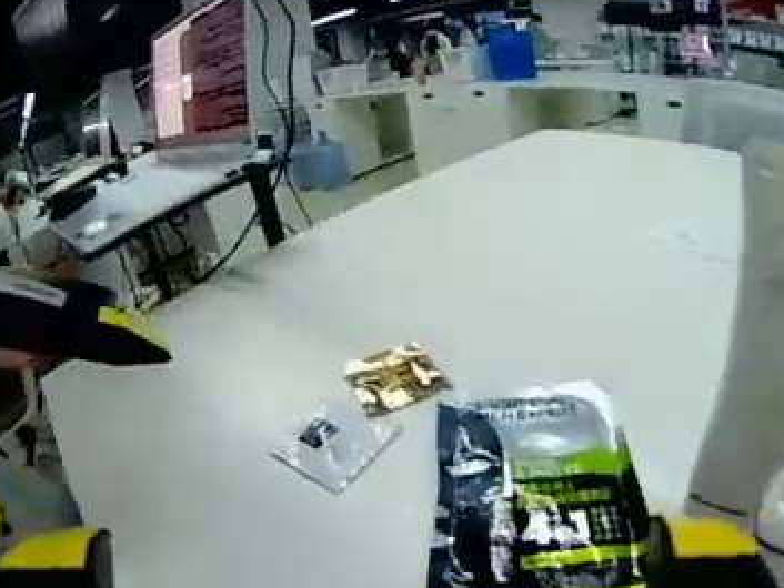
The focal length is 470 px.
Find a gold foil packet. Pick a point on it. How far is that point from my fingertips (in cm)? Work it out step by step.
Where the fingertips would meet: pixel (417, 512), depth ~ 12.8 cm
Gold foil packet: pixel (394, 378), depth ~ 34.4 cm
Ahead = object depth - fingertip depth = 34.4 - 12.8 = 21.6 cm
Right of the fingertips ~ 0.0 cm
Down from the fingertips ~ -1.4 cm
Total distance = sqrt(ahead**2 + right**2 + down**2) = sqrt(21.6**2 + 0.0**2 + (-1.4)**2) = 21.6 cm
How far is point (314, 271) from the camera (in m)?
0.538
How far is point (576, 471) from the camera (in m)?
0.233
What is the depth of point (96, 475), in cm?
29.9
